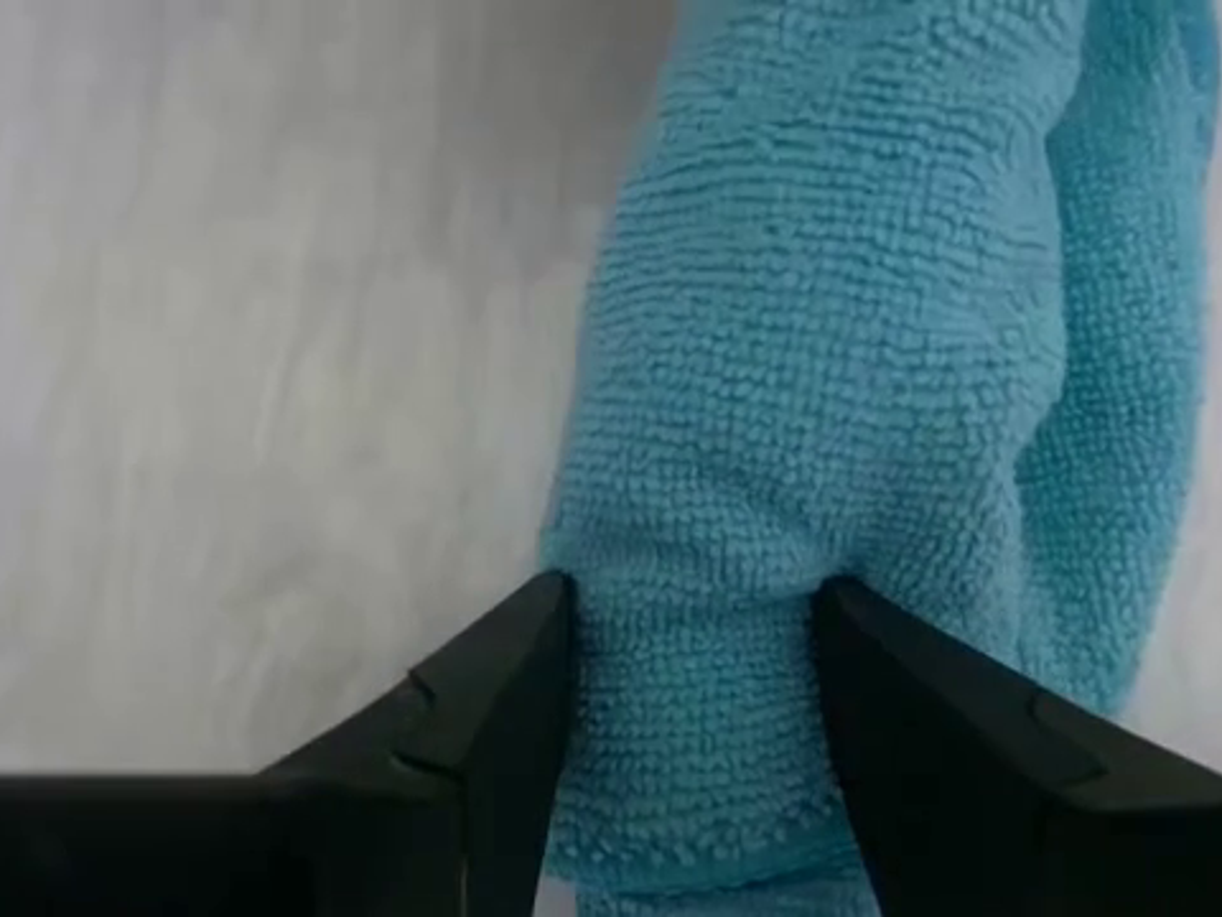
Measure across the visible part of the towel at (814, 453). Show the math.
Real size ≈ 8.3 cm
Edges: (568, 441), (1189, 473)
Size in the image = sqrt((1189 - 568)^2 + (473 - 441)^2) = 622 px
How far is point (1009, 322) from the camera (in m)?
0.095
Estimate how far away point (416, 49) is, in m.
0.134
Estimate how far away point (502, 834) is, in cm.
6.8
